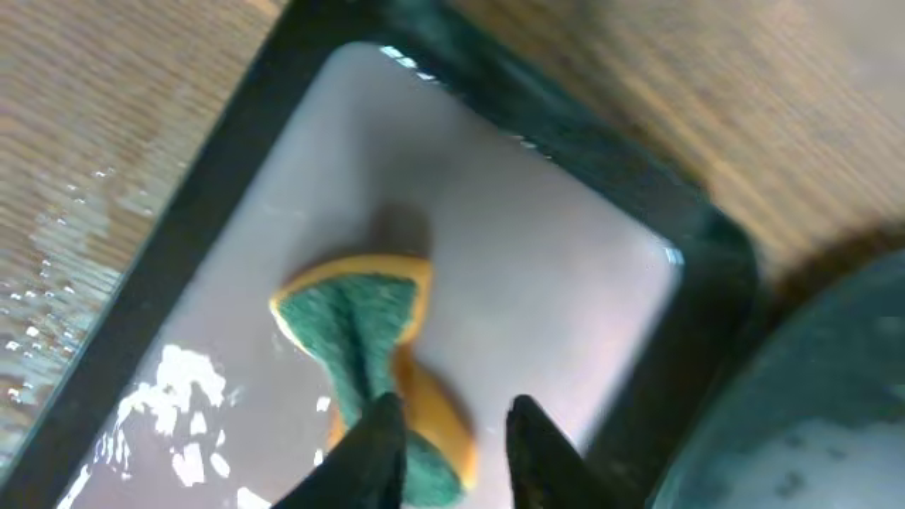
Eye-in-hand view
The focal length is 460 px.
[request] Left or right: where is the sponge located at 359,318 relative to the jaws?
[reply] Left, that's it.
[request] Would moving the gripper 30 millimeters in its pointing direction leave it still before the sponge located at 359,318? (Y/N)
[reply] Y
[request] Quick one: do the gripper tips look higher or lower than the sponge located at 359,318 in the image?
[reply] The gripper tips are lower in the image.
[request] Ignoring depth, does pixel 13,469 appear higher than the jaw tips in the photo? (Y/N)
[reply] N.
